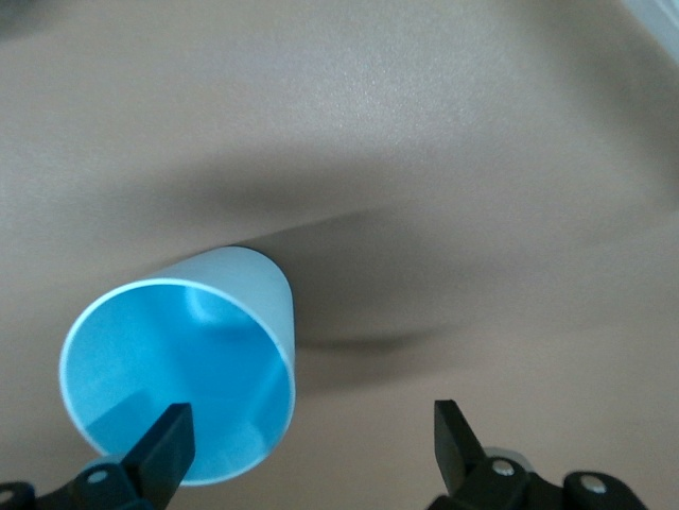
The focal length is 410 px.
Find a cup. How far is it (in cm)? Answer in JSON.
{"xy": [198, 334], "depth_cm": 21.1}
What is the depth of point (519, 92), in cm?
18.7
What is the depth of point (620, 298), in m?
0.22
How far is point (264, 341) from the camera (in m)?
0.21
